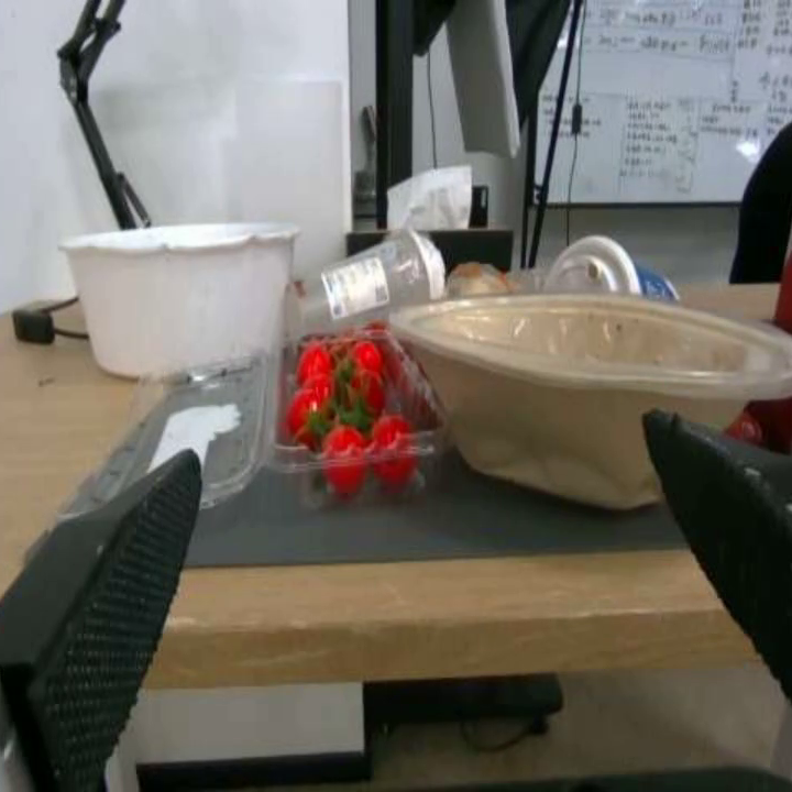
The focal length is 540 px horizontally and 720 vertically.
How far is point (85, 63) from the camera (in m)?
0.642
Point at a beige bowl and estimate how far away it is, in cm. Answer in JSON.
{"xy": [548, 381], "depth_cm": 21.9}
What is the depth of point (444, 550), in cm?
24.0
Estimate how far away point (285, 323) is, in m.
0.512
